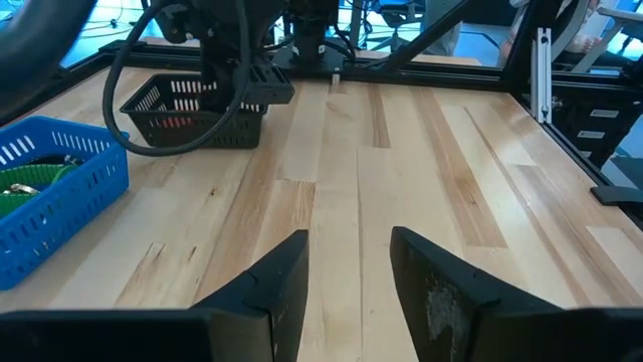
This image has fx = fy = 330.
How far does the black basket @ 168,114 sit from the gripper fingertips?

The separation between the fingertips and the black basket @ 168,114 measures 30.6cm.

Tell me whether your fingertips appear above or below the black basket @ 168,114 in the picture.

The fingertips appear below the black basket @ 168,114 in the picture.

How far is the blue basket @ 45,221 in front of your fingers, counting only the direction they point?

The fingertips would draw level with the blue basket @ 45,221 after a forward move of 11.8cm.

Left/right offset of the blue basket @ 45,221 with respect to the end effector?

Lining my fingers up with the blue basket @ 45,221 takes a sideways move of 21.7cm left.

